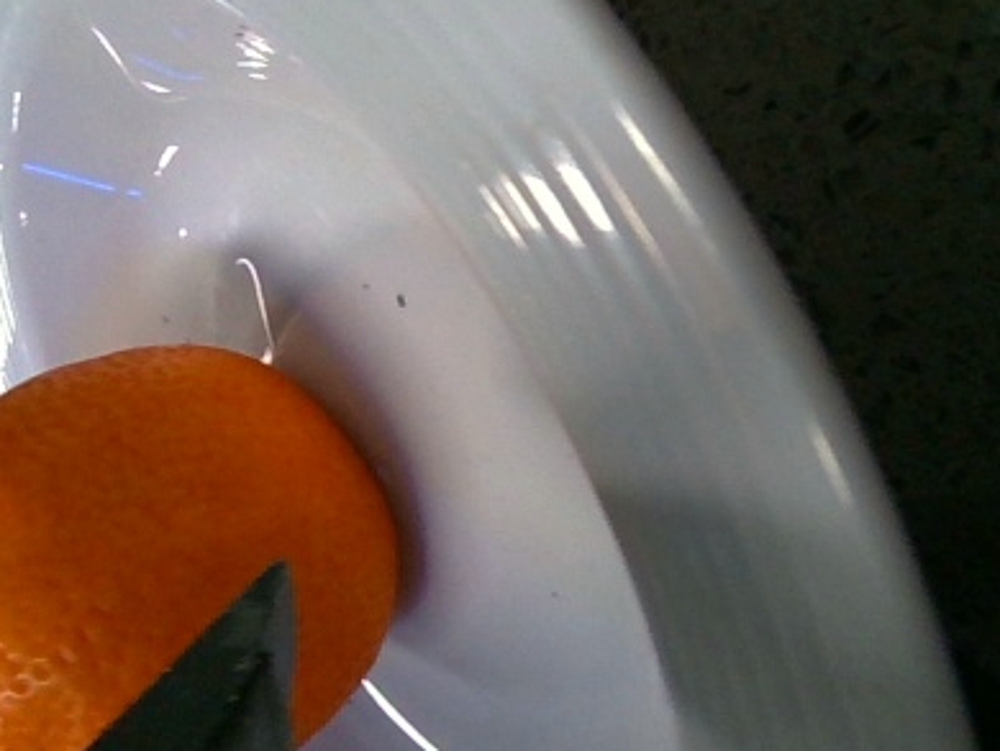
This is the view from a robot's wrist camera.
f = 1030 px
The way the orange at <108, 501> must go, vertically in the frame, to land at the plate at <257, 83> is up.
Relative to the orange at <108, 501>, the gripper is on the right.
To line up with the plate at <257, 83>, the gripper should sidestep left.
